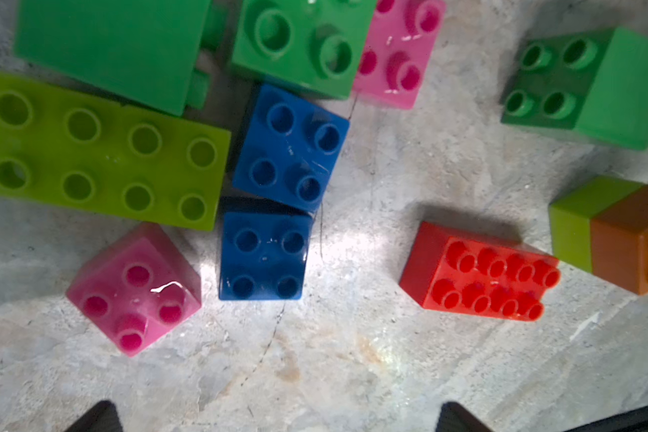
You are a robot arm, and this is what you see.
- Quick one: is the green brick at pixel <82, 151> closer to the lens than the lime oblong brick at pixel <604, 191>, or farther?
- Closer
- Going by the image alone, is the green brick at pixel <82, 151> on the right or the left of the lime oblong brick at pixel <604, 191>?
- Left
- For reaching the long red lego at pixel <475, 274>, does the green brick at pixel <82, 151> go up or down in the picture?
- Down
